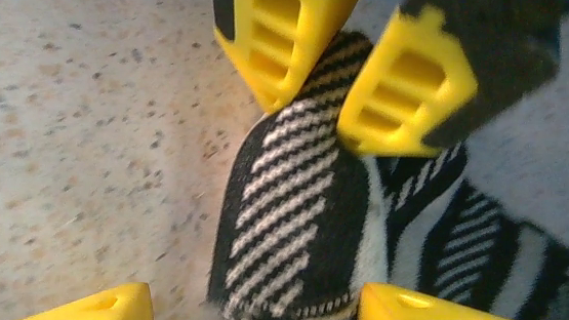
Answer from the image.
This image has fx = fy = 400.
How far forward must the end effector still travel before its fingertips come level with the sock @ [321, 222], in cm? about 1.5 cm
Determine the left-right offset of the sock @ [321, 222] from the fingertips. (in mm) 16 mm to the right
